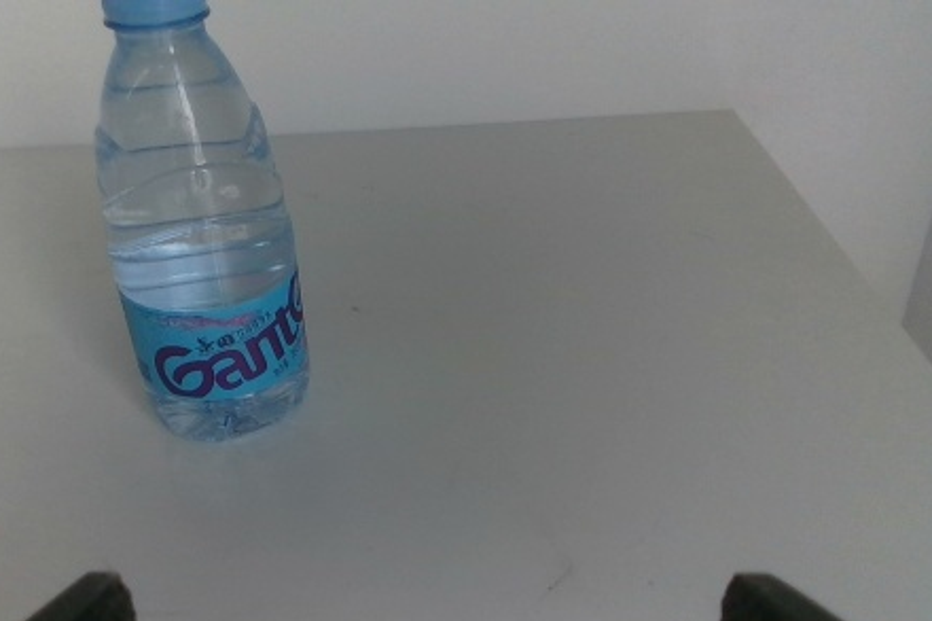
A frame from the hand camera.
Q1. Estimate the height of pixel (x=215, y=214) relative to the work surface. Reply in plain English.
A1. Its height is 9.2cm.

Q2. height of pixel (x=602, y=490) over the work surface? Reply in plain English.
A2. It's 0.0cm up.

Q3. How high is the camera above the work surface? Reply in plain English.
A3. The camera is at 22.2cm.

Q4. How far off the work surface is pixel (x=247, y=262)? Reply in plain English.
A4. It's 7.5cm up.

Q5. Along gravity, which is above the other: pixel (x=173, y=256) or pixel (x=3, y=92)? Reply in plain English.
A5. It's pixel (x=173, y=256).

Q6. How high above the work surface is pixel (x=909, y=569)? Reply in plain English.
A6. Its height is 0.0cm.

